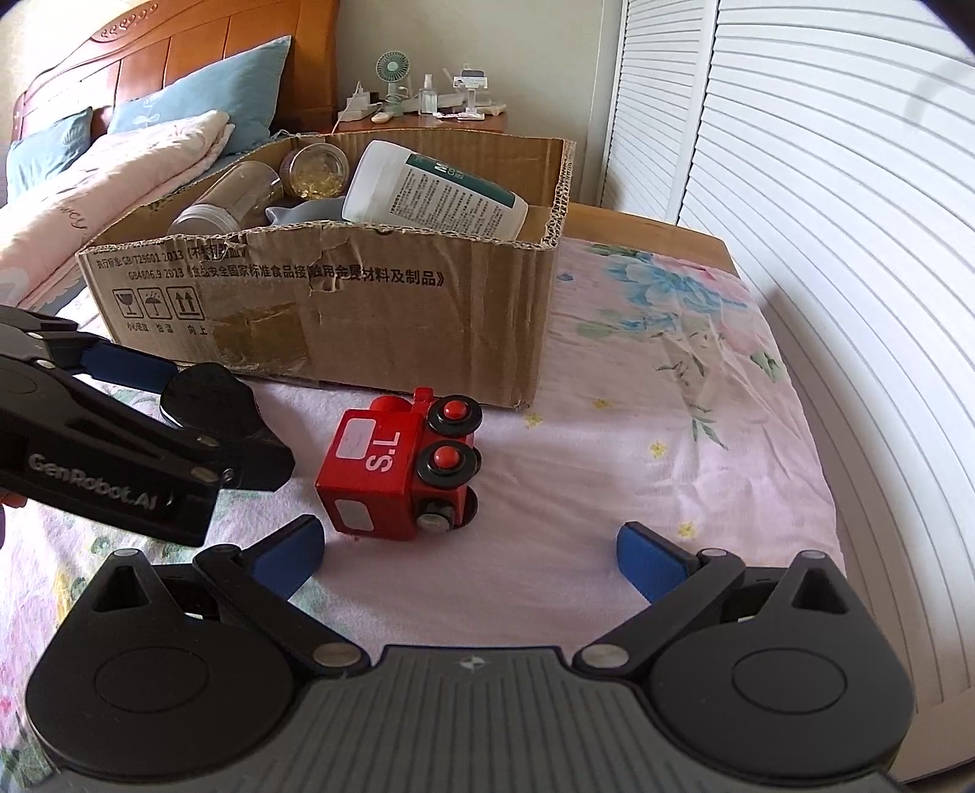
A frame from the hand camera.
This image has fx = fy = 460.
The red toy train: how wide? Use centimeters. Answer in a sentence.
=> I'd estimate 5.1 cm.
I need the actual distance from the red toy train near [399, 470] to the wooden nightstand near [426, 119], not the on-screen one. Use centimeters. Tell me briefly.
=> Approximately 121.5 cm.
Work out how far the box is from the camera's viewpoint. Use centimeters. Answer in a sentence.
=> Its depth is about 16.8 cm.
